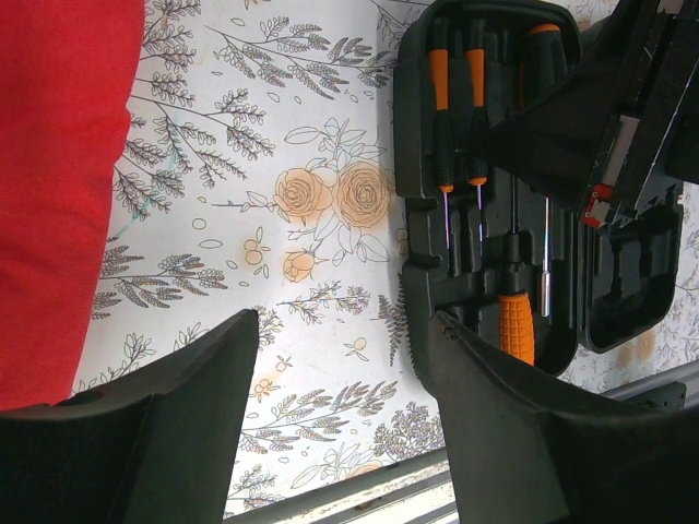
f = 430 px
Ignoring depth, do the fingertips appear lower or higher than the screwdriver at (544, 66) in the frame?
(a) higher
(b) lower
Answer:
(b) lower
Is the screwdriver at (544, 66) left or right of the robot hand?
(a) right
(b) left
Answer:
(a) right
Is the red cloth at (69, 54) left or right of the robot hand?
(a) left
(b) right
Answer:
(a) left
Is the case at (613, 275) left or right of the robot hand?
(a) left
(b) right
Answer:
(b) right
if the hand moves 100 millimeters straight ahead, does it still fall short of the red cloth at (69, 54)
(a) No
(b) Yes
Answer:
(a) No
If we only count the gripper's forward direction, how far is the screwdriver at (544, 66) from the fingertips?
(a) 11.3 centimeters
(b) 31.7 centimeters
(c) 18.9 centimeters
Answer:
(c) 18.9 centimeters
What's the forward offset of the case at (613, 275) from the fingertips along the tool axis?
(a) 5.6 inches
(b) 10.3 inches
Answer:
(a) 5.6 inches
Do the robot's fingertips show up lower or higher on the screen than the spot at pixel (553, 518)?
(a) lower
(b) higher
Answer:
(b) higher
